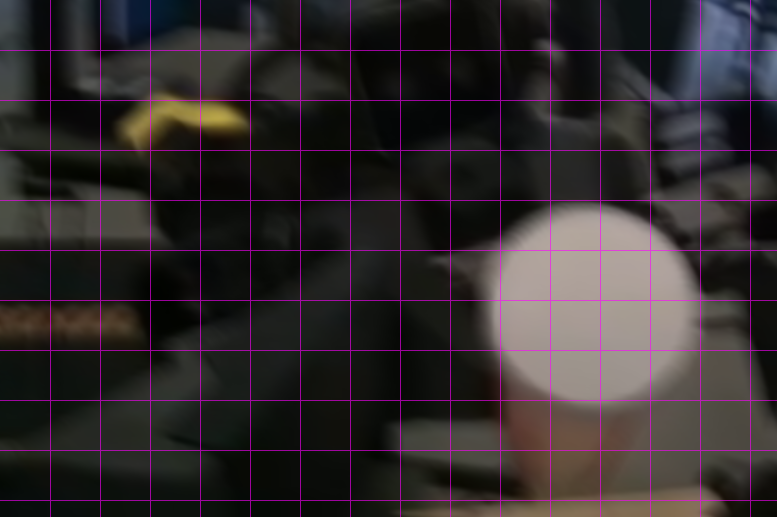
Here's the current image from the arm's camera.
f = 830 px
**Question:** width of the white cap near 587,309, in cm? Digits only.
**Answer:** 2.3

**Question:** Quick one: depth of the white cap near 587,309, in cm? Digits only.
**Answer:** 9.1

